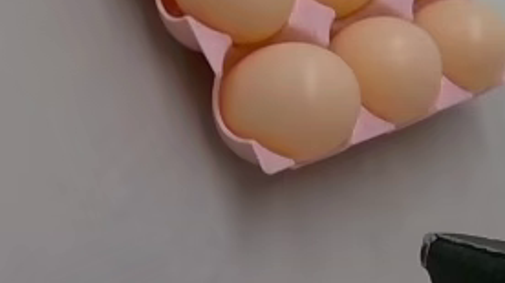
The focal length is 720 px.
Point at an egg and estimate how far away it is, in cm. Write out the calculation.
Location: (293, 94)
Opposite edges: (231, 71), (354, 123)
Apparent size = √((354 − 231)² + (123 − 71)²) = 134 px
Actual size ≈ 4.2 cm
Depth = focal length × actual size / apparent size = 720 × 4.2 / 134 = 22.6 cm
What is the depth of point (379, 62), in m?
0.240
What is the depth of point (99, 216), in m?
0.219
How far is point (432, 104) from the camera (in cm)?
25.2
